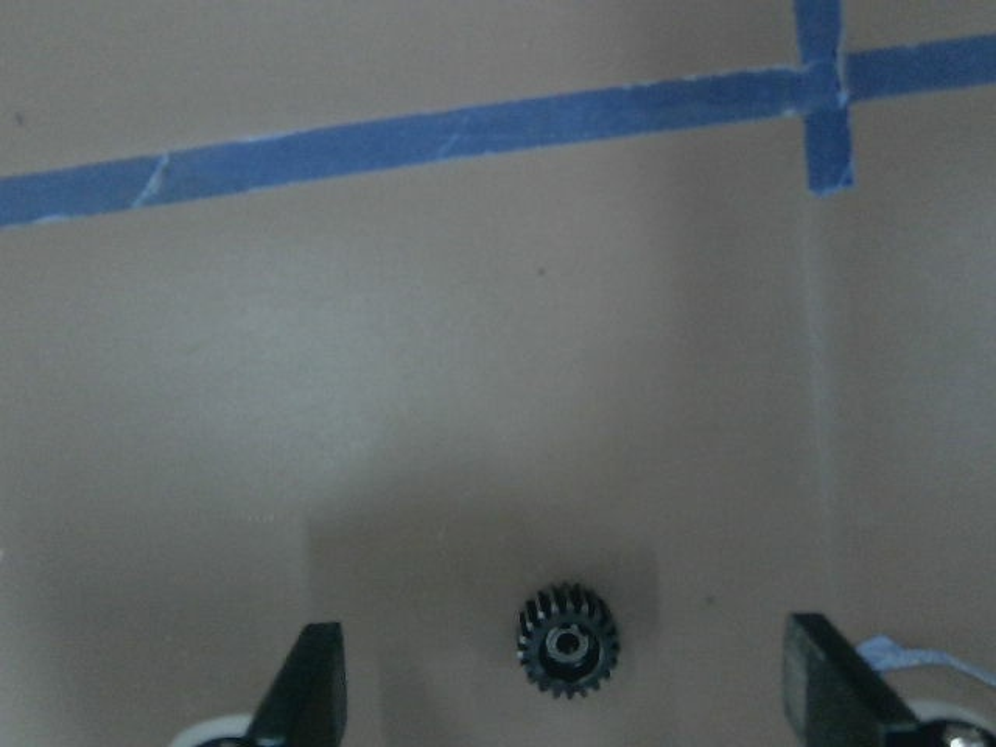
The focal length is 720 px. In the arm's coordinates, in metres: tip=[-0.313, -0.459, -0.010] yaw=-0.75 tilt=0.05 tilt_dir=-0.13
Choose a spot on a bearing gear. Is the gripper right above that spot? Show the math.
Bearing gear: at (568, 638)
Spot straight below the gripper: (558, 635)
Offset right in the picture ≈ 0.002 m
Offset up in the picture ≈ 0.001 m
Picture right, in the arm's axes = (cos(yaw), sin(yaw)) = (cos(-0.75), sin(-0.75)) = (0.732, -0.682)
Picture up, in the arm's axes = (-sin(yaw), cos(yaw)) = (0.682, 0.732)
Move = offset right × picture right + offset up × picture up = 0.002 × (0.732, -0.682) + 0.001 × (0.682, 0.732) = (0.002, -0.001) m
Target = tip + move = (-0.313, -0.459) + (0.002, -0.001) = (-0.311, -0.460) m
Distance to move = √(0.002² + (-0.001)²) = 0.002 m
Lined up (within 0.02 m)? 0.002 < 0.02, so yes
